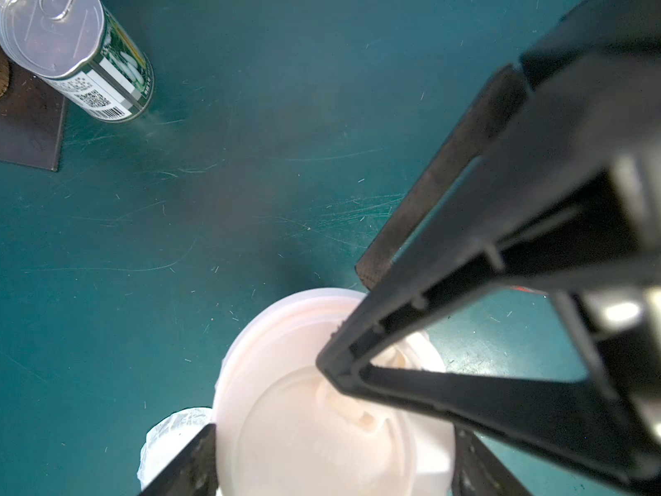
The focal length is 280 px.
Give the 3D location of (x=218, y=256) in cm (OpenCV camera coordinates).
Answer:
(-10.5, 0.9, 26.2)

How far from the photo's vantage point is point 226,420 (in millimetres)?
83

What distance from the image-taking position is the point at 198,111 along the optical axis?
10.52 inches

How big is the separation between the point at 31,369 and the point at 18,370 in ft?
0.039

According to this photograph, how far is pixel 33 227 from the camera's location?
0.849ft

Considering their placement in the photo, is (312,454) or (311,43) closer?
(312,454)

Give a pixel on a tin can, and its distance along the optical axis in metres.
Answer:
(74, 56), 0.206 metres

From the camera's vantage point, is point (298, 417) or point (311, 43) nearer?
point (298, 417)

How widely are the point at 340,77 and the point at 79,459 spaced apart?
1.369 feet

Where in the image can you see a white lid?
(318,412)

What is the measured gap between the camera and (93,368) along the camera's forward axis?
0.254 m

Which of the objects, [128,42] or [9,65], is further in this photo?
[9,65]

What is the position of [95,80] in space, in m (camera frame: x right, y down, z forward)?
(-0.176, -0.117, 0.219)

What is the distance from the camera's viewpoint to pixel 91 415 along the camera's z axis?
9.94 inches

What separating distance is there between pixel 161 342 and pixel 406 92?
1.051 ft

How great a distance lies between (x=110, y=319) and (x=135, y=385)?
0.205ft

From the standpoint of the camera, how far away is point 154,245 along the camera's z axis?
10.27 inches

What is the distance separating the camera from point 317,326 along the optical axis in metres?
0.085

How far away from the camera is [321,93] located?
271mm
